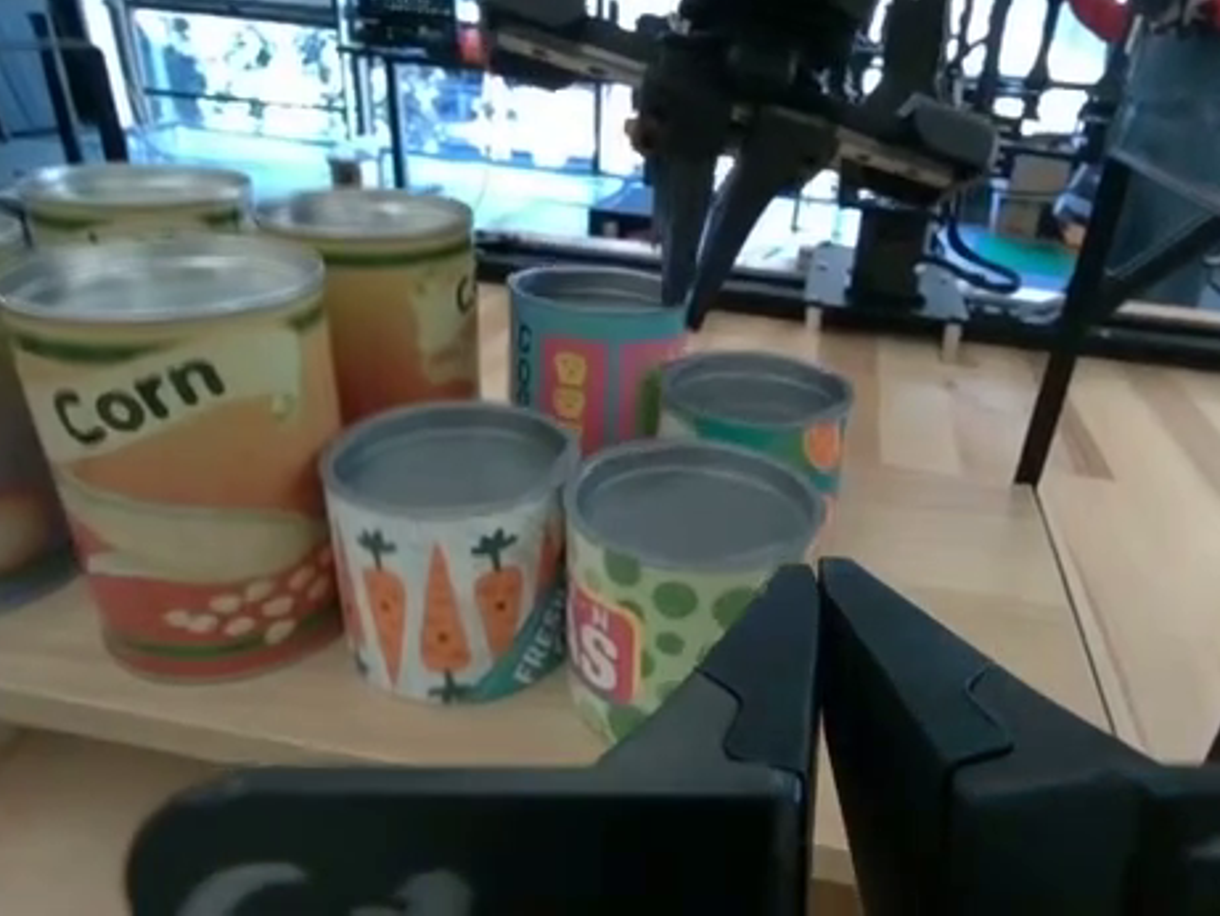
What would a ruler say the tall Corn can is, lengthwise?
(1) 11.8 cm
(2) 6.3 cm
(3) 3.4 cm
(4) 22.0 cm
Answer:
1
how far away is the pale wooden shelf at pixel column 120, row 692 from the tall Corn can at pixel column 157, row 454
(1) 3.8 cm
(2) 2.1 cm
(3) 13.2 cm
(4) 7.1 cm
Answer:
4
What's the distance from my viewpoint to the tall Corn can?
(1) 31.3 cm
(2) 19.4 cm
(3) 12.0 cm
Answer:
2
